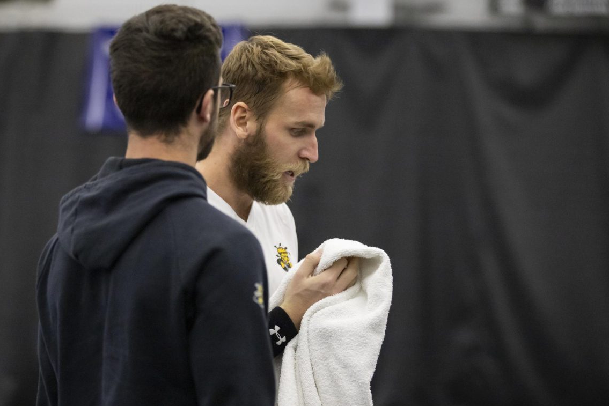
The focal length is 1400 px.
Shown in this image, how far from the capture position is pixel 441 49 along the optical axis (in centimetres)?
875

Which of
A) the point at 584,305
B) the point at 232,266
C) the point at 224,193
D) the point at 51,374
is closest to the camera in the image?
the point at 232,266

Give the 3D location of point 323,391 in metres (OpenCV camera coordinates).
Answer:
(0.05, 0.46, 3.42)

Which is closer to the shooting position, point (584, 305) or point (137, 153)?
point (137, 153)

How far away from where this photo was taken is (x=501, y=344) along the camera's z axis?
8483mm

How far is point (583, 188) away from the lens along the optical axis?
346 inches

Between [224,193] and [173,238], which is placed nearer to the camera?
[173,238]

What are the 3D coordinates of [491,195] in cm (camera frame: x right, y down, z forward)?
(116, -5, 871)

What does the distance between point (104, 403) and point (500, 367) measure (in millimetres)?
6190

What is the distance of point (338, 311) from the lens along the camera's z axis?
3.54 m

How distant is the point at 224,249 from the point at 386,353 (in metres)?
6.23

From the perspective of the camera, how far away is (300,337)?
351 centimetres

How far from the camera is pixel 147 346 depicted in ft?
7.96

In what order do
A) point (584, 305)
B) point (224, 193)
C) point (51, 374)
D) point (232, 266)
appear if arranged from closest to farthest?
point (232, 266) < point (51, 374) < point (224, 193) < point (584, 305)

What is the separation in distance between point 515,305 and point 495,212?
0.60 metres

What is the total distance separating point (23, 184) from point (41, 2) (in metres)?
1.23

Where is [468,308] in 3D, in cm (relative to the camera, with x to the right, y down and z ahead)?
(100, 65, 855)

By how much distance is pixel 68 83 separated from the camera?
8.98 m

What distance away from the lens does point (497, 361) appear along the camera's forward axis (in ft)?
27.8

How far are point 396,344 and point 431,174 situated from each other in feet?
3.60

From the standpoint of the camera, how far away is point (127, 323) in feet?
7.96

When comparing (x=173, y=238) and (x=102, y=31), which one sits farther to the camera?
(x=102, y=31)

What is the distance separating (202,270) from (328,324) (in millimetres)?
1117
